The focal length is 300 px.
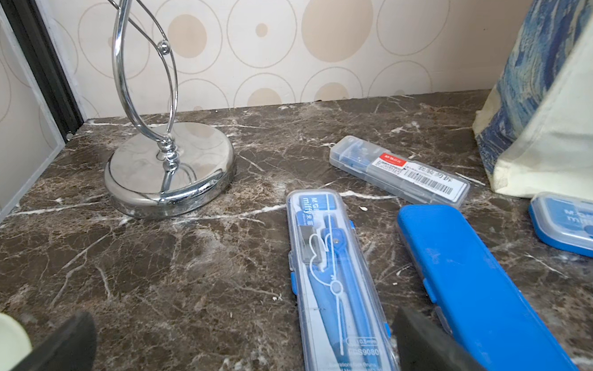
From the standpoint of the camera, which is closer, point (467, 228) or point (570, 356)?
point (570, 356)

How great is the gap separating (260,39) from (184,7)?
11.7cm

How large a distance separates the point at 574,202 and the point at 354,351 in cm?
23.0

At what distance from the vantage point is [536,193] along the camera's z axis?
0.308m

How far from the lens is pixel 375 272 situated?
250mm

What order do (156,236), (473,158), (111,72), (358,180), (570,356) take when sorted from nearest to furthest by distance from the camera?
1. (570,356)
2. (156,236)
3. (358,180)
4. (473,158)
5. (111,72)

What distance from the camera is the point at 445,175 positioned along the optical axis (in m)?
0.313

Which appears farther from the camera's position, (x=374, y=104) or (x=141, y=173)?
(x=374, y=104)

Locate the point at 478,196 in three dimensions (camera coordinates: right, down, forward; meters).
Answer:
(0.166, 0.008, 0.317)

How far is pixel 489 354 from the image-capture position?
0.198 m

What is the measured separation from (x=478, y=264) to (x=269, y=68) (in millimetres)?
356

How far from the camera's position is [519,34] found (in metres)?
0.289

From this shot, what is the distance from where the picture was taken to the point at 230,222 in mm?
275

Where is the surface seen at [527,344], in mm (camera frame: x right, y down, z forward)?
(126, 81, 202)

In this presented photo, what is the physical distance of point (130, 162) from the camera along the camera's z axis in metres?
0.297

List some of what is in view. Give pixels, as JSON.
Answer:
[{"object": "chrome wire stand", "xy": [168, 164]}]

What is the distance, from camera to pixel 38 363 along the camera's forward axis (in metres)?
0.065

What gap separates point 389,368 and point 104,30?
1.601ft
